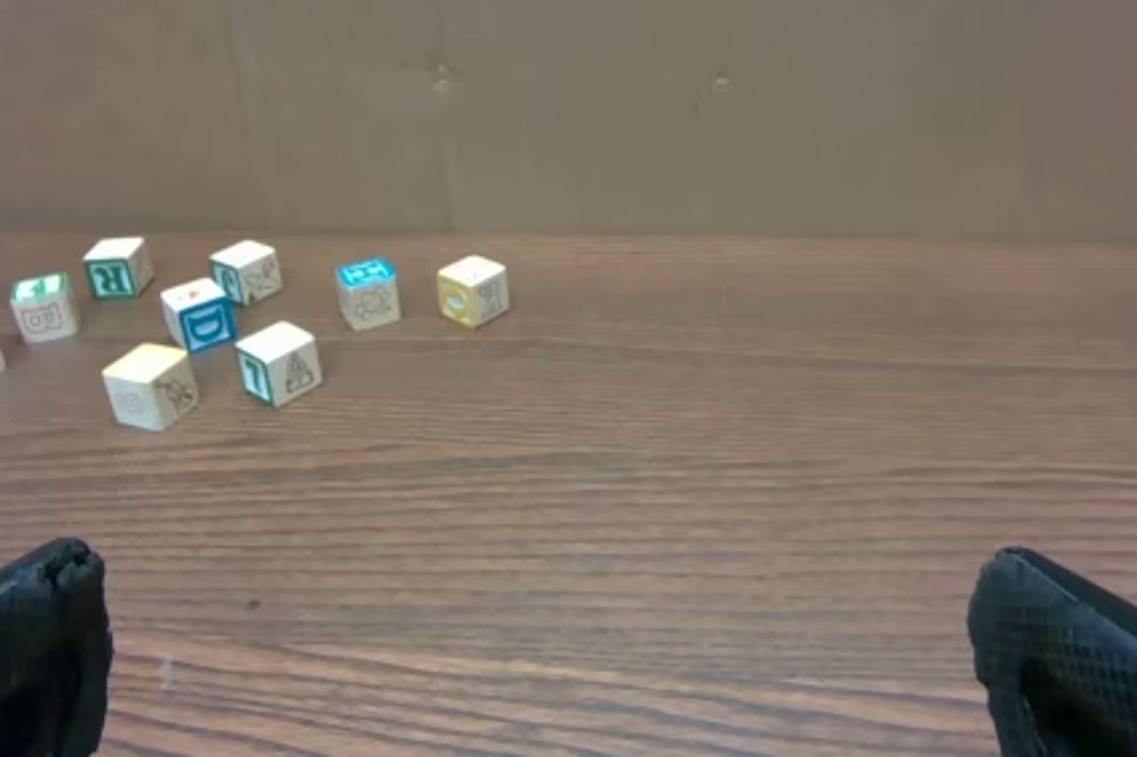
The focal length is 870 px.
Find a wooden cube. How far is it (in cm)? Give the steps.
Location: (148, 381)
Endpoints: (110, 401), (191, 374)
Span in the image = sqrt((191 - 110)^2 + (401 - 374)^2) = 85 px
Physical span: about 4.1 cm
Depth = focal length * physical span / span in the image = 870 * 4.1 / 85 = 42.0 cm
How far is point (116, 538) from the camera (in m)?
0.371
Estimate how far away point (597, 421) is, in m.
0.434
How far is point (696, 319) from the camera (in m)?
0.523
